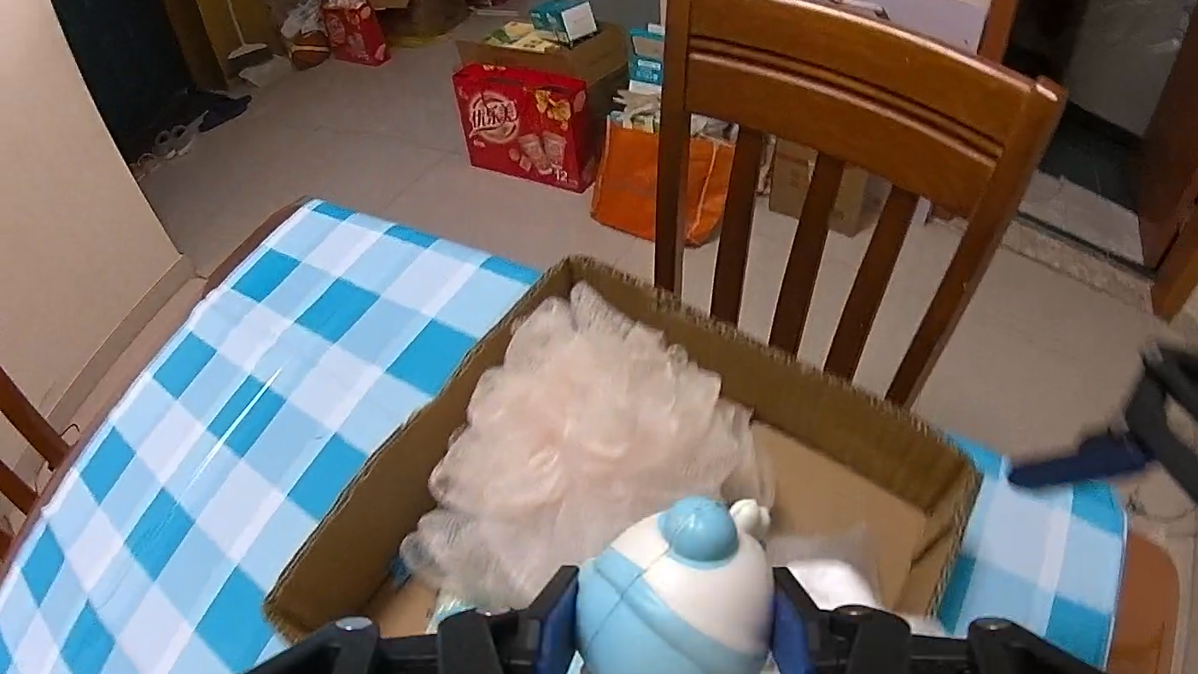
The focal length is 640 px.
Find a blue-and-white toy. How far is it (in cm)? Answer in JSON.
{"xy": [680, 609], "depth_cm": 11.9}
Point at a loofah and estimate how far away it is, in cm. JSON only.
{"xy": [590, 447], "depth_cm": 23.0}
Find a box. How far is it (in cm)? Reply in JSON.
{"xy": [863, 404], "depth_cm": 30.2}
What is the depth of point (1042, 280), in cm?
149.1
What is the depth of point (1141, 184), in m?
1.710
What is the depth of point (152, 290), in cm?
144.7
